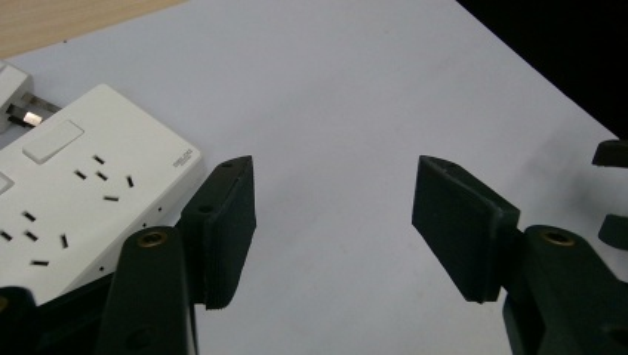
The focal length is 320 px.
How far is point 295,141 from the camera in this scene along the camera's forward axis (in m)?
0.251

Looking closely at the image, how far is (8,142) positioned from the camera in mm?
204

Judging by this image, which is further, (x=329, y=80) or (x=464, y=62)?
(x=464, y=62)

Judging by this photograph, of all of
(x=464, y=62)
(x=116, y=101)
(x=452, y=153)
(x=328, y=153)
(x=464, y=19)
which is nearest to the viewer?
(x=116, y=101)

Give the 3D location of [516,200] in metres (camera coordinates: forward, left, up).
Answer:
(0.280, -0.177, -0.020)

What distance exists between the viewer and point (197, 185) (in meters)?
0.218

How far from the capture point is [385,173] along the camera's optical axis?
25.9 centimetres

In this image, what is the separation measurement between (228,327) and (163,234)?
13.7cm

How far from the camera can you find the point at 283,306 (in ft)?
0.650

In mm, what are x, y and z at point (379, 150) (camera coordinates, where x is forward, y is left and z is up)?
(267, -54, 23)

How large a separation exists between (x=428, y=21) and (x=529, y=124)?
157 millimetres

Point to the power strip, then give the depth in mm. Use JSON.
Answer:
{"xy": [80, 193], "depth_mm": 178}

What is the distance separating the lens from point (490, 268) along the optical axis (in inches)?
2.99

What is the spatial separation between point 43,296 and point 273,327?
4.62 inches

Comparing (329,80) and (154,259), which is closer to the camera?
(154,259)

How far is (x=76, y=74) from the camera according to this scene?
0.235 metres

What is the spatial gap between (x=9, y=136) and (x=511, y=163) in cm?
39.2

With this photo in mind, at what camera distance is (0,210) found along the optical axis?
0.544ft
